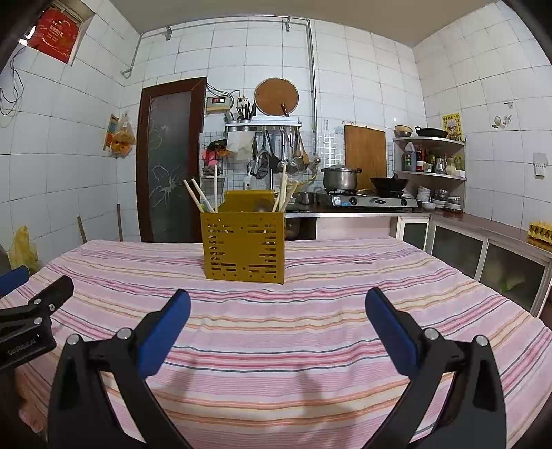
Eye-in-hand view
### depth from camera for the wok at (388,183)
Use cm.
I'd estimate 138.5 centimeters.

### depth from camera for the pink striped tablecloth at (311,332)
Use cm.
I'd estimate 24.1 centimeters.

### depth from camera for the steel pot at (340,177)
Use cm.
I'd estimate 133.9 centimeters.

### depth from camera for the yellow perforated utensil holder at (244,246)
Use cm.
I'd estimate 37.6 centimeters.

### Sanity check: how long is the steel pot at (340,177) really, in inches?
Roughly 9.1 inches at its longest.

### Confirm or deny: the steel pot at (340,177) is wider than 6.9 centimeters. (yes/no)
Yes.

